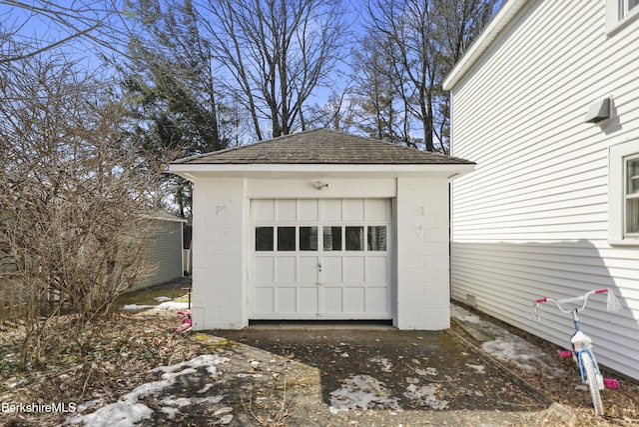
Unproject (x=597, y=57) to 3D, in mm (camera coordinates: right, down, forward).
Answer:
(3632, -2034, 4520)

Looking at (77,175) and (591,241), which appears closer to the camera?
(591,241)

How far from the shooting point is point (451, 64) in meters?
14.9

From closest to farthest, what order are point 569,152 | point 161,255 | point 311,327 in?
point 569,152 < point 311,327 < point 161,255

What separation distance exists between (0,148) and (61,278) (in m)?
2.28

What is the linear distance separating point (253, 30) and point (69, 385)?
16359 mm

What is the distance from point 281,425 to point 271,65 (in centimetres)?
1662

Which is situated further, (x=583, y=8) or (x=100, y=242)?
(x=100, y=242)

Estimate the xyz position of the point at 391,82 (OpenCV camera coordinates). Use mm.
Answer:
(3406, -6154, 16281)

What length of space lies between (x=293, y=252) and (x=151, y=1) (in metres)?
4.26

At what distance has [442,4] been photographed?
1441 cm

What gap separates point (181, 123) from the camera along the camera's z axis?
617 inches

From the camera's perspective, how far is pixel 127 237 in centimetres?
660

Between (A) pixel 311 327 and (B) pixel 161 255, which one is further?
(B) pixel 161 255

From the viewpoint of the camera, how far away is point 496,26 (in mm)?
6871

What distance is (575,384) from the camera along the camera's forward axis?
3.96 meters

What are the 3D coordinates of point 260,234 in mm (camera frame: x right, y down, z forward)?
(-1101, 389, 6414)

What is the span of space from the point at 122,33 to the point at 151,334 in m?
4.70

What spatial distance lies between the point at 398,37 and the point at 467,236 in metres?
11.2

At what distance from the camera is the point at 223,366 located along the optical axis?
451cm

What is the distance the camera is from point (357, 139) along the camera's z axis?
738 cm

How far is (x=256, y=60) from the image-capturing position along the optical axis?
16.9 m

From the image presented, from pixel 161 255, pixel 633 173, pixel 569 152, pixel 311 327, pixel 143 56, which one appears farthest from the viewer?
pixel 161 255
